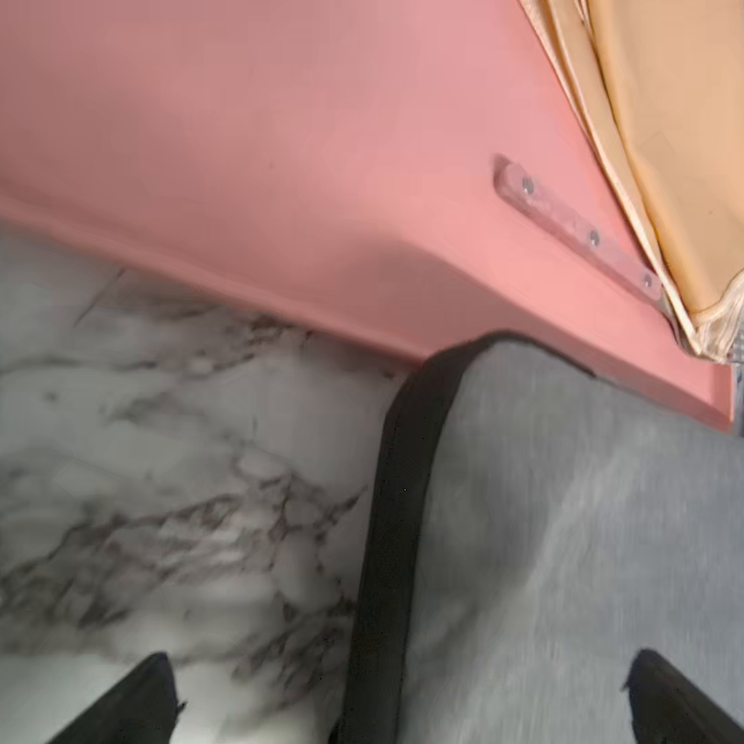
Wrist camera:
Q: For alignment with the yellow cloth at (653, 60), what lateral step should the arm take? In centimetres, please.
A: 13.2 to the right
Q: Left of the end effector or right of it, where's the fabric at (571, 568)?
A: right
Q: tcp to the fabric at (571, 568) along the approach axis, how far
In centimetres, please. Digits only.
A: 3.4
Q: need the TCP aimed at the yellow cloth, camera frame up or down?
A: up
